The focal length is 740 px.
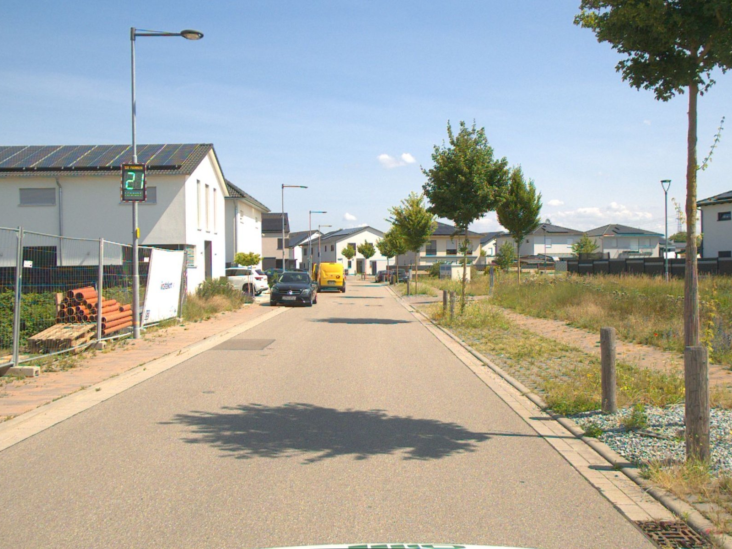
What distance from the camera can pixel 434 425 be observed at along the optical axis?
7395mm

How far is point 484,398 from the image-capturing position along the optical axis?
902 cm

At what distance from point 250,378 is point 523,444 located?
4831 mm

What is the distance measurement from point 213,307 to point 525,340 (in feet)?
43.3

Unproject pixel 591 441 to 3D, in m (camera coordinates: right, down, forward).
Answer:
(2.07, 1.46, 6.77)

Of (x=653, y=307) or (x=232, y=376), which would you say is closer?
(x=232, y=376)

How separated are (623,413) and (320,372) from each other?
5015mm

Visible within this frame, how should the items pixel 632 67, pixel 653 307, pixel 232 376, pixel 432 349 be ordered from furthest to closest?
pixel 653 307 > pixel 432 349 > pixel 232 376 > pixel 632 67

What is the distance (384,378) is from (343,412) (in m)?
2.59

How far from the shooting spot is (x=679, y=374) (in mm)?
9061

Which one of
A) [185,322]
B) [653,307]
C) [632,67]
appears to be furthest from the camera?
[185,322]

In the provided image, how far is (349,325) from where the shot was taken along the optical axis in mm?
20759

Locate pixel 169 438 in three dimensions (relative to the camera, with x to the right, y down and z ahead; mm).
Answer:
(-1810, 1433, 6814)

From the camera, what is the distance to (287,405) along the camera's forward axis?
8.50 metres

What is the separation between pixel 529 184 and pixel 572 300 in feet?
46.1

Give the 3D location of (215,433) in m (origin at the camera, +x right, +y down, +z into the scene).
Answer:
(-1.42, 1.43, 6.98)

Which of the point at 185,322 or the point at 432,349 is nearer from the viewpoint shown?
the point at 432,349

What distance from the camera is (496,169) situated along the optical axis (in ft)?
73.0

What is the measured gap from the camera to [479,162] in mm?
21615

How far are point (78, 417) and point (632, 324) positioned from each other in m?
11.7

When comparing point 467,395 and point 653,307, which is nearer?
point 467,395

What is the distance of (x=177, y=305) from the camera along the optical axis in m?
20.6

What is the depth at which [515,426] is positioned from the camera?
289 inches
